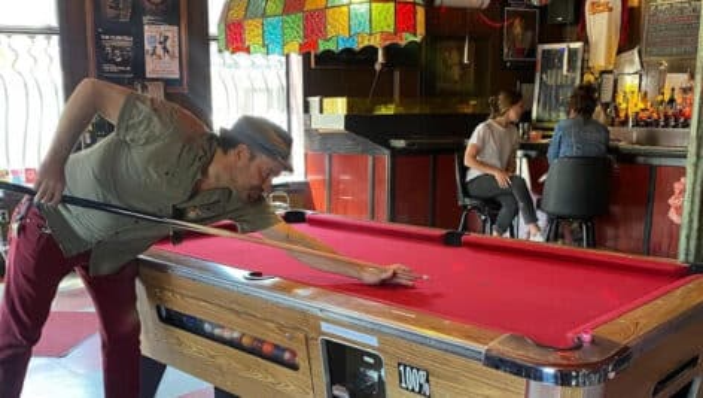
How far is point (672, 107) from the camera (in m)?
6.307
